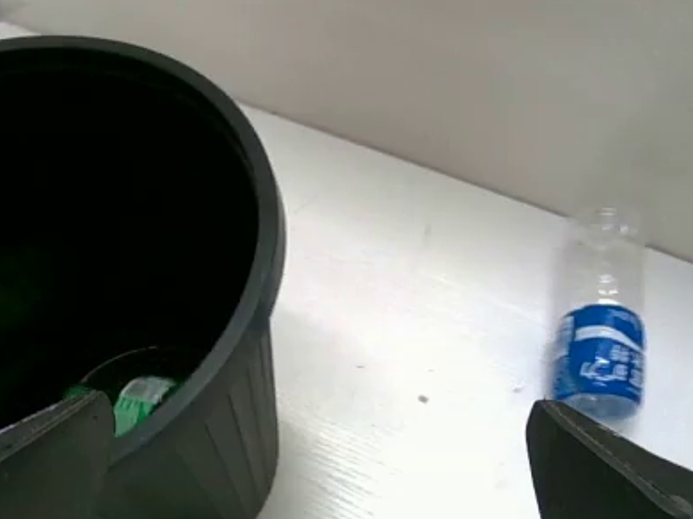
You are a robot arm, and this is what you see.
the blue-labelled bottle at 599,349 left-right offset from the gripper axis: 18.4 centimeters to the right
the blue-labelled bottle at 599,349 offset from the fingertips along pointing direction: 22.7 centimeters
